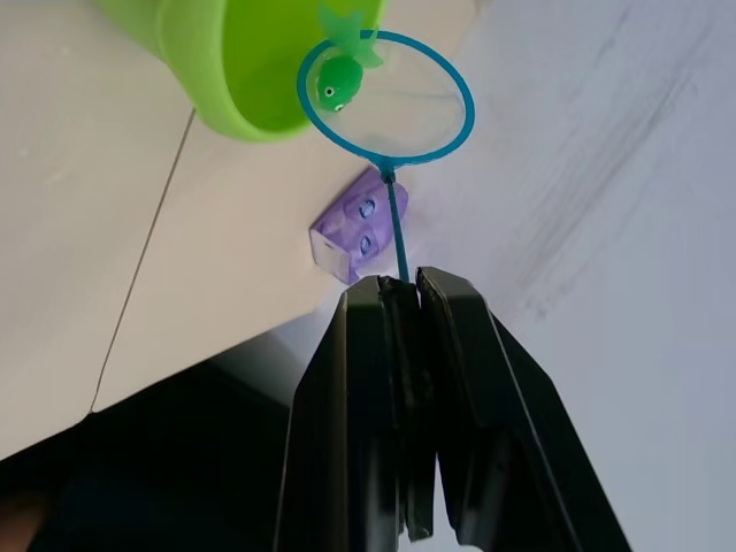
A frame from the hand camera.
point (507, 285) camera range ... 662 mm.
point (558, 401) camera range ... 63 mm.
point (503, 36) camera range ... 605 mm.
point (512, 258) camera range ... 652 mm.
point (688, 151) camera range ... 549 mm.
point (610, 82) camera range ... 568 mm.
